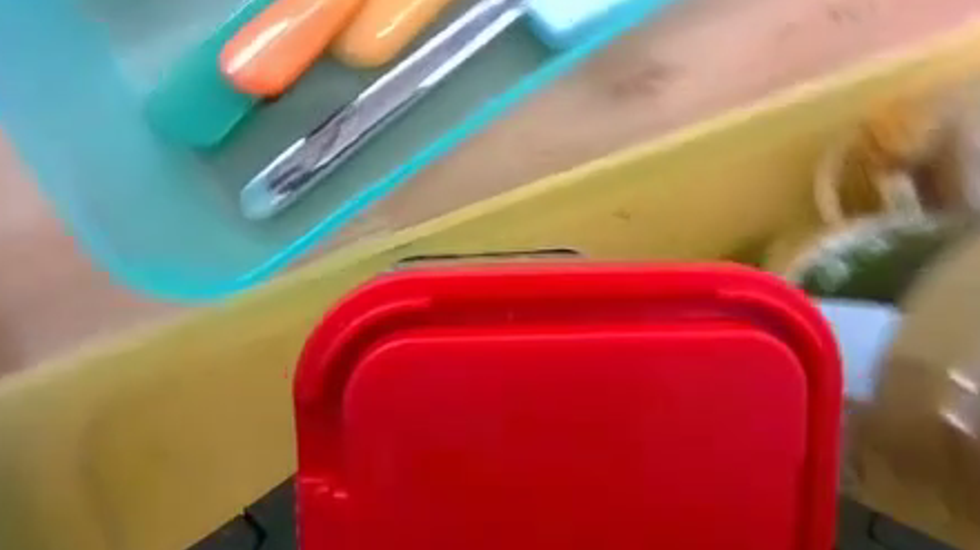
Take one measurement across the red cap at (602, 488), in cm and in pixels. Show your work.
Actual span ≈ 4.7 cm
Opposite edges: (297, 488), (834, 488)
Span in the image = 834 - 297 = 537 px
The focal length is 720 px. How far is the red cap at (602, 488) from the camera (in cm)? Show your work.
Depth = focal length × actual span / span in the image = 720 × 4.7 / 537 = 6.3 cm
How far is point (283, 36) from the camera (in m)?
0.162
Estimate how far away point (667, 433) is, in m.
0.061
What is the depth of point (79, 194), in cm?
17.1
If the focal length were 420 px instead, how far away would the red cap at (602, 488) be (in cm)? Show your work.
Depth = focal length × actual span / span in the image = 420 × 4.7 / 537 = 3.7 cm
